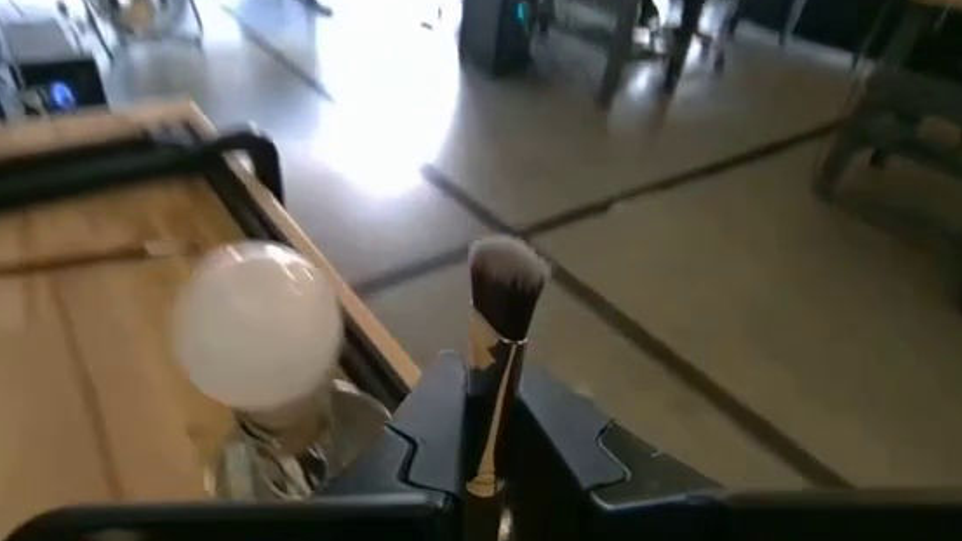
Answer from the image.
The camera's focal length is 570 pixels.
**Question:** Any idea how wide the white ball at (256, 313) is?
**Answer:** I'd estimate 5.8 cm.

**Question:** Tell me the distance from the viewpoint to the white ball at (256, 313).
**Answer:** Somewhere near 19.0 cm.

